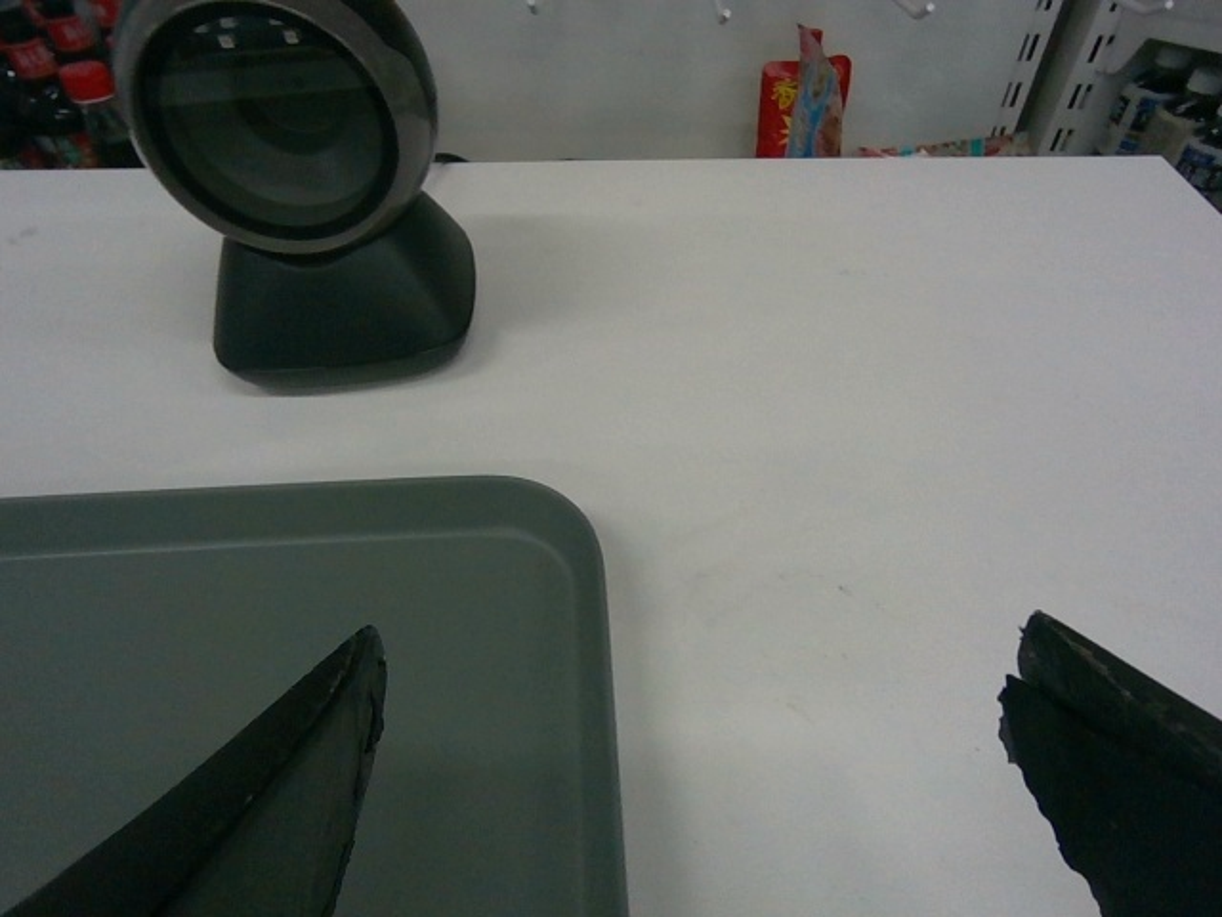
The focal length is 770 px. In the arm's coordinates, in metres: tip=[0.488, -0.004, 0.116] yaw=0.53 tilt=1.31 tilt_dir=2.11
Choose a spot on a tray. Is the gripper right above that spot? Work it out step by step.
Tray: at (163, 612)
Where the gripper would land: (669, 891)
Error right in the image ≈ -0.147 m
Error up in the image ≈ 0.071 m
Image right, in the arm's axes = (cos(yaw), sin(yaw)) = (cos(0.53), sin(0.53)) = (0.863, 0.506)
Image up, in the arm's axes = (-sin(yaw), cos(yaw)) = (-0.506, 0.863)
Move = error right · image right + error up · image up = -0.147 · (0.863, 0.506) + 0.071 · (-0.506, 0.863) = (-0.163, -0.013) m
Target = tip + move = (0.488, -0.004) + (-0.163, -0.013) = (0.325, -0.017) m
Distance to move = √((-0.163)² + (-0.013)²) = 0.164 m
Lined up (within 0.02 m)? 0.164 ≥ 0.02, so no
